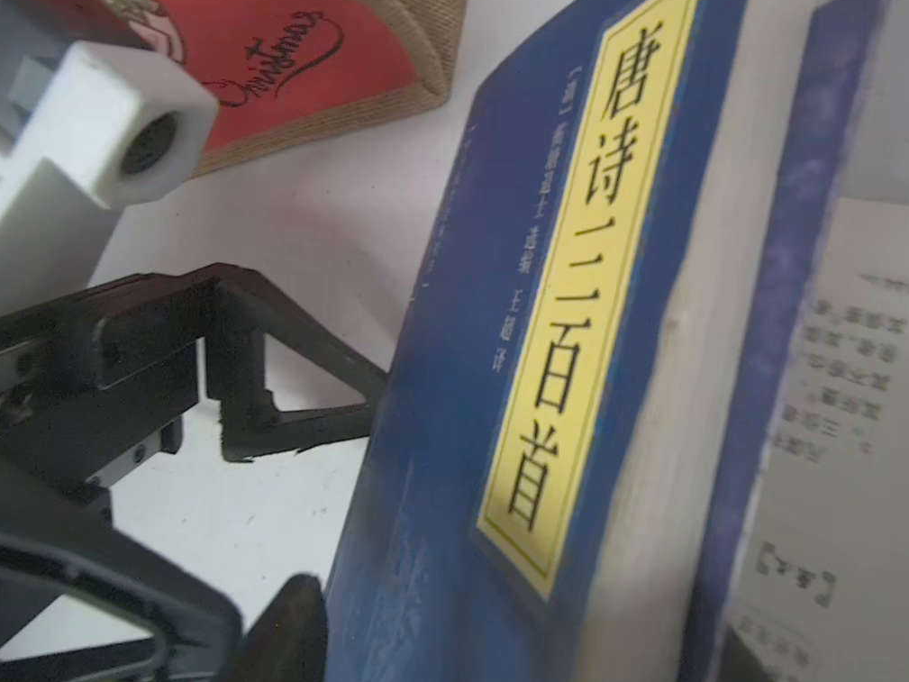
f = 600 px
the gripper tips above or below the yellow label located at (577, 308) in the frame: below
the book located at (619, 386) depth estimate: 7.2 centimeters
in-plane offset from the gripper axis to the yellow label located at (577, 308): right by 2.0 centimeters, up by 4.2 centimeters
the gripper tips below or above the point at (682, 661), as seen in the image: above
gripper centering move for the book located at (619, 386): right by 2.1 centimeters, up by 4.3 centimeters
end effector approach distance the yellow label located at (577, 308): 1.4 centimeters
